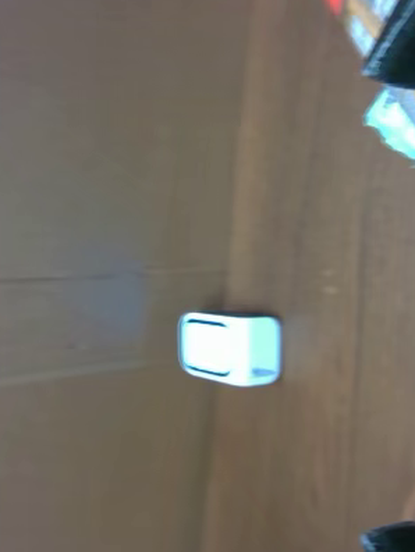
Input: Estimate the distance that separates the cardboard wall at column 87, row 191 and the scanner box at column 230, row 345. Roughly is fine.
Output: Estimated: 27cm.
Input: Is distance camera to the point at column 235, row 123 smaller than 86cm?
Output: Yes
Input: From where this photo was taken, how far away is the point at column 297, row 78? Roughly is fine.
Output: Somewhere near 54cm.
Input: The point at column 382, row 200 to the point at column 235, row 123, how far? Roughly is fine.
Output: Roughly 29cm.
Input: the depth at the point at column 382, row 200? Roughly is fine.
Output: 44cm or so.
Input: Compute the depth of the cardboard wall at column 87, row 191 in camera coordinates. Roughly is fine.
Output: Maybe 59cm.
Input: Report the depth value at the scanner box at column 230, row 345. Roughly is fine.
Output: The scanner box at column 230, row 345 sits about 58cm away.
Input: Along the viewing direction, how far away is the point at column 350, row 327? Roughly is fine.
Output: The camera is 48cm from the point at column 350, row 327.
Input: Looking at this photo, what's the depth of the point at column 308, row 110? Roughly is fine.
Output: Depth: 53cm.
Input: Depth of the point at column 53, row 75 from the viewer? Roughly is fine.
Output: About 54cm.
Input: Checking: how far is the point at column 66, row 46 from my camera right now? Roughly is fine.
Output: That's 54cm.
